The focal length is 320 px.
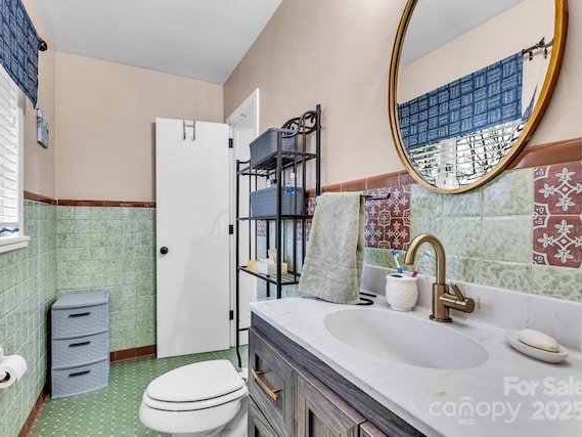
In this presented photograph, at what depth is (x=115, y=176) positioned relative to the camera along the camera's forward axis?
2643mm

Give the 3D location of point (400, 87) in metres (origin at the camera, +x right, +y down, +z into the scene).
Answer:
(0.38, -0.46, 1.15)

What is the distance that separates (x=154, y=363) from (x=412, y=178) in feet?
8.03

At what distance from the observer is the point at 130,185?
269 cm

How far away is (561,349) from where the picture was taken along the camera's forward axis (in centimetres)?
66

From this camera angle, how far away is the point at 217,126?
280cm

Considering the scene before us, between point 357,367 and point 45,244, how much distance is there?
7.42 ft

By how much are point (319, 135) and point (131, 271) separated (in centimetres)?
200

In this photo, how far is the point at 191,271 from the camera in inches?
107

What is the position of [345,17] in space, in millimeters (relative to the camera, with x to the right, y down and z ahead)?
(238, -886, 1442)

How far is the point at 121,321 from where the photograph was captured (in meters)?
2.63

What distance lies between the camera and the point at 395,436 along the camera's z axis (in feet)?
1.77

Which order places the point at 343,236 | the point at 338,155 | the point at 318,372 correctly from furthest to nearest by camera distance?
the point at 338,155
the point at 343,236
the point at 318,372

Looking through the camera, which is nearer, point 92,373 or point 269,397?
point 269,397

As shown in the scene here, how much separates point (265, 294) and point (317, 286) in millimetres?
1166

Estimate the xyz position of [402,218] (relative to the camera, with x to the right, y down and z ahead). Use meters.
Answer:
(0.39, 0.00, 1.15)

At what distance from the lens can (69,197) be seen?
2486 mm

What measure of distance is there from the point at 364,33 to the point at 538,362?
4.09 feet

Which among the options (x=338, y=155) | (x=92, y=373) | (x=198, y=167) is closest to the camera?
(x=338, y=155)

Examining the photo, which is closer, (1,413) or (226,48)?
(1,413)

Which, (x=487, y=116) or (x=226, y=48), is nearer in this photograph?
(x=487, y=116)

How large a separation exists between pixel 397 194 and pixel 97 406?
2.14 metres

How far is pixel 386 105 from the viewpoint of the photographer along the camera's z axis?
48.0 inches
